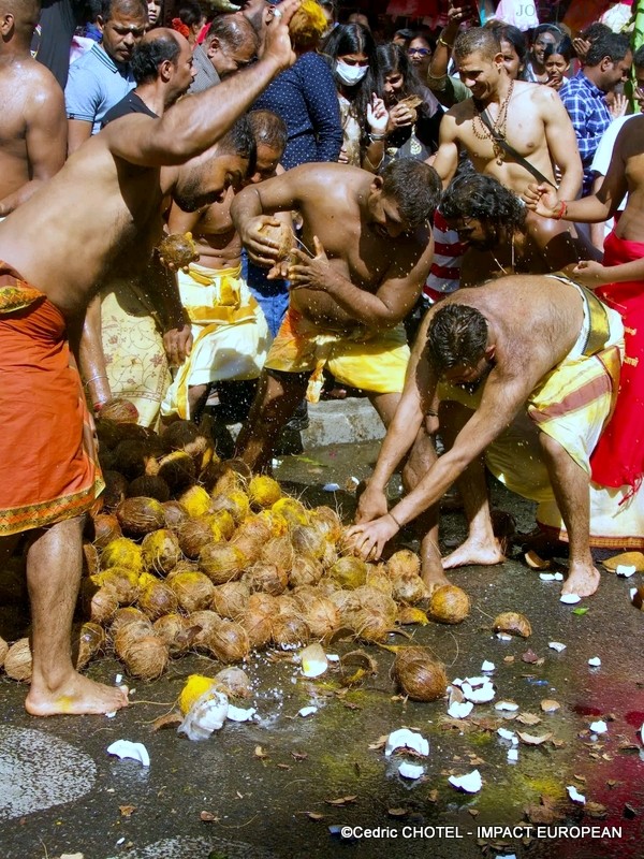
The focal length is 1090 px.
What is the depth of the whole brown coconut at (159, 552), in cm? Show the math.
Endpoints: (162, 528), (162, 575)
Physical size ≈ 22.3 cm
Apparent size = 575 - 528 = 47 px
Distance from the camera = focal length × physical size / apparent size = 1090 × 22.3 / 47 = 517.2 cm
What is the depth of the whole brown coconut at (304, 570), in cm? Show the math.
Endpoints: (290, 571), (323, 571)
Physical size ≈ 16.0 cm
Apparent size = 323 - 290 = 33 px
Distance from the camera = focal length × physical size / apparent size = 1090 × 16.0 / 33 = 528.5 cm
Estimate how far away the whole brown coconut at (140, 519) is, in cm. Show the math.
Endpoints: (116, 516), (164, 516)
Physical size ≈ 23.1 cm
Apparent size = 164 - 116 = 48 px
Distance from the camera = focal length × physical size / apparent size = 1090 × 23.1 / 48 = 524.6 cm
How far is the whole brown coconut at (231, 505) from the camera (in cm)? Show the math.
Endpoints: (212, 508), (251, 508)
Physical size ≈ 19.9 cm
Apparent size = 251 - 212 = 39 px
Distance from the camera = focal length × physical size / apparent size = 1090 × 19.9 / 39 = 556.2 cm
